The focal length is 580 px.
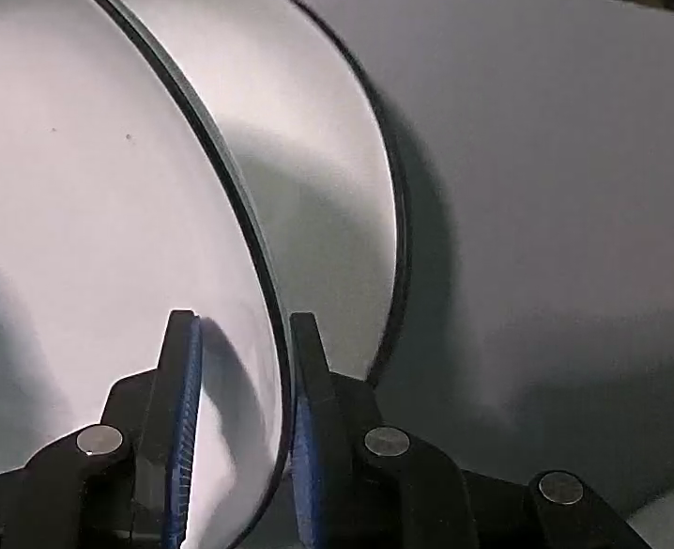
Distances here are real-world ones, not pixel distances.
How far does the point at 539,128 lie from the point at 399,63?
0.151ft

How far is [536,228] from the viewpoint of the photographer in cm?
16.5

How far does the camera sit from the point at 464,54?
15.9 centimetres

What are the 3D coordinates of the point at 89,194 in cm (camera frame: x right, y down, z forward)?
(-5.6, -1.8, 12.3)

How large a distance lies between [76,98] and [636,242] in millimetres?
159

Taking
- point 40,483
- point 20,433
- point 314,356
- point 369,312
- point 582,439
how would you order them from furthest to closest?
point 582,439
point 20,433
point 369,312
point 314,356
point 40,483

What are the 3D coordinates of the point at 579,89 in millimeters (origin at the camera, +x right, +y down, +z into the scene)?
(74, -51, 156)

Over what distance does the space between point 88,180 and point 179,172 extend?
26 mm

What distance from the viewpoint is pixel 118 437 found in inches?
3.08

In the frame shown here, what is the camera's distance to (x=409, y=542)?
0.07m

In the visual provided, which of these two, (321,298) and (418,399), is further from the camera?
(418,399)

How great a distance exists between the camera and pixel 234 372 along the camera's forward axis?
121mm

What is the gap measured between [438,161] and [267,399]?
0.292ft

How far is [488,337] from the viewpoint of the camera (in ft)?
0.57

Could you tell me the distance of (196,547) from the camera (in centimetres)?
12.5

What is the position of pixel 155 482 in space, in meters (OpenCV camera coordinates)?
(-0.023, 0.029, 0.073)

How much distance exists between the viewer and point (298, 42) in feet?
0.39

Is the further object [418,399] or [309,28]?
[418,399]

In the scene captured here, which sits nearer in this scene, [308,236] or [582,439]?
[308,236]

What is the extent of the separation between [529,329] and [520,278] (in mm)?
16

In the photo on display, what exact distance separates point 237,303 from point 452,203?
79 millimetres

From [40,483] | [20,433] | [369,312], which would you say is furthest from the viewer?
[20,433]

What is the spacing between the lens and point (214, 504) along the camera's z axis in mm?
126
